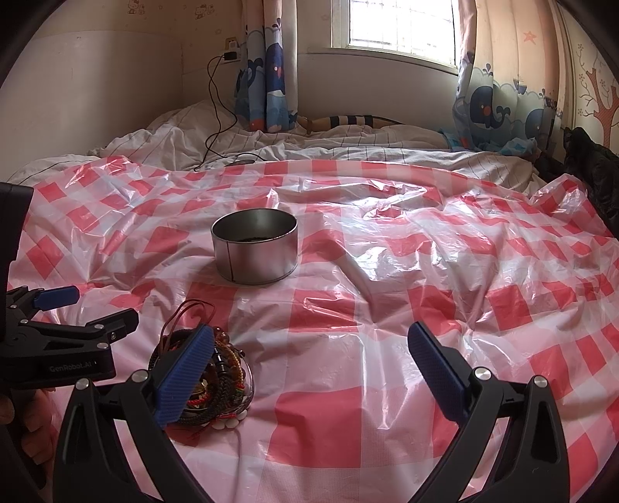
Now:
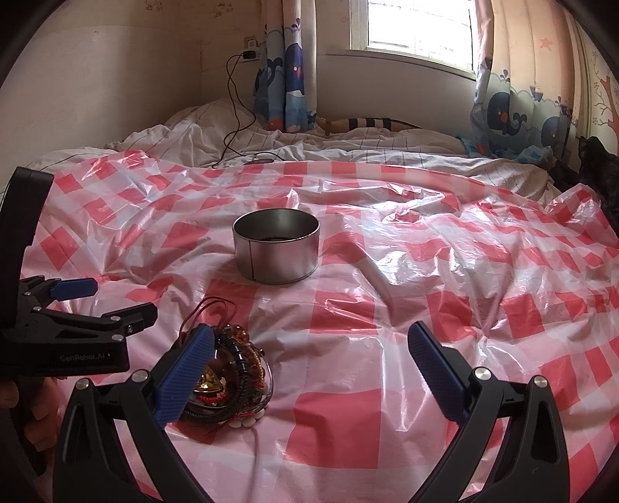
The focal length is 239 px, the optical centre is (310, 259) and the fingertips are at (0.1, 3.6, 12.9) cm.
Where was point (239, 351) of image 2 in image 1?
[218, 352]
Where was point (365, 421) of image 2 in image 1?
[345, 419]
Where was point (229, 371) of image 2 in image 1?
[210, 372]
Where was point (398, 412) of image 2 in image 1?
[380, 409]
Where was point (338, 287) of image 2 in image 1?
[317, 285]
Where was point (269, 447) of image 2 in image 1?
[251, 448]
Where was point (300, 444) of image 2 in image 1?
[282, 444]
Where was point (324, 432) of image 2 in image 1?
[304, 432]
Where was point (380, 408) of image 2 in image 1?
[361, 406]
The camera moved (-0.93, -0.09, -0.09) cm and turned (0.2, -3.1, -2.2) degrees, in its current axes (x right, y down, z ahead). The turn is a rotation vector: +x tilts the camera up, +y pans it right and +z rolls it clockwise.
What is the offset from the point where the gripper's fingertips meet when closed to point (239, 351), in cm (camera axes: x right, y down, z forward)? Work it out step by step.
Match in image 1: (218, 352)
Lens distortion: too large to triangulate
Depth ≈ 15.7 cm
Right of the camera ≈ -5.1 cm
Down from the camera ≈ 6.6 cm
Offset = (right, down, depth) − fingertips = (-5.1, 6.6, 15.7) − (0.1, 3.6, 12.9) = (-5.2, 3.0, 2.8) cm
Would the fingertips close on that exact spot? no
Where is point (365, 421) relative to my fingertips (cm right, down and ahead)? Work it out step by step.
Match in image 1: (345, 419)
Lens distortion: too large to triangulate
Depth ≈ 11.5 cm
Right of the camera ≈ 3.2 cm
Down from the camera ≈ 9.6 cm
Offset = (right, down, depth) − fingertips = (3.2, 9.6, 11.5) − (0.1, 3.6, 12.9) = (3.1, 6.0, -1.4) cm
Would the fingertips close on that exact spot? no
